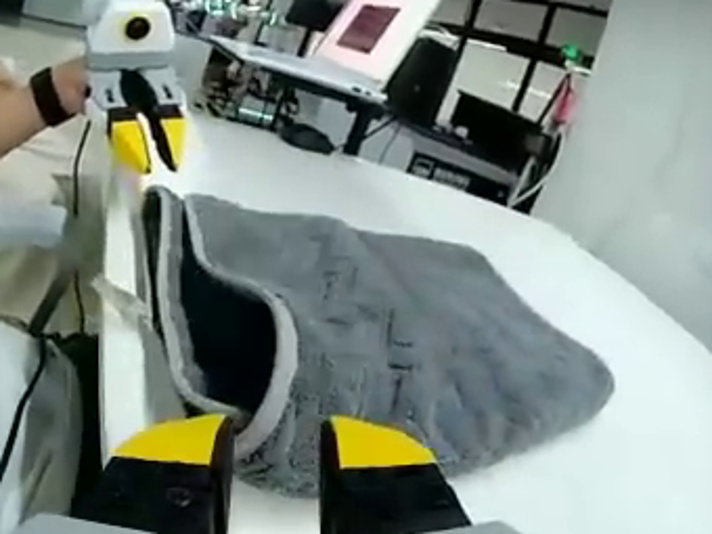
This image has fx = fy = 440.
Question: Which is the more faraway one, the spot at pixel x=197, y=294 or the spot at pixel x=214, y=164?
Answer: the spot at pixel x=214, y=164

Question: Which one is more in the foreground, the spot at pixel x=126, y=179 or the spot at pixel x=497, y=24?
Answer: the spot at pixel x=126, y=179

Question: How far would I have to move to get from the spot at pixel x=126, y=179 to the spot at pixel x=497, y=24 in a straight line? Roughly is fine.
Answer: around 458 centimeters

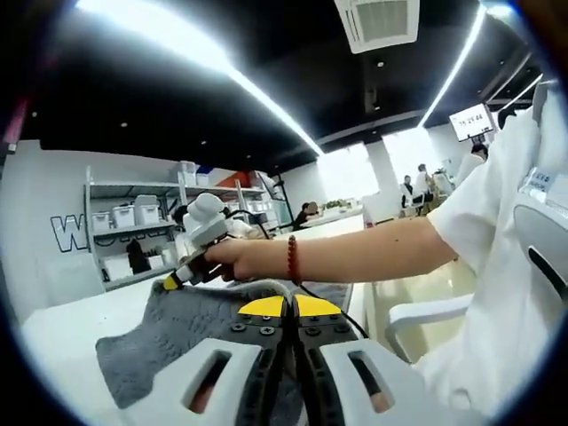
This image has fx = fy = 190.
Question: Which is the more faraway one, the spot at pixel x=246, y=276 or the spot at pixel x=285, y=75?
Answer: the spot at pixel x=285, y=75

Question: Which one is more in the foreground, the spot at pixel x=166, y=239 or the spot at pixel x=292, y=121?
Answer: the spot at pixel x=166, y=239

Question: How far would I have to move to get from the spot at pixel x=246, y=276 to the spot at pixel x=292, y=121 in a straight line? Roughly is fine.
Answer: around 331 centimeters

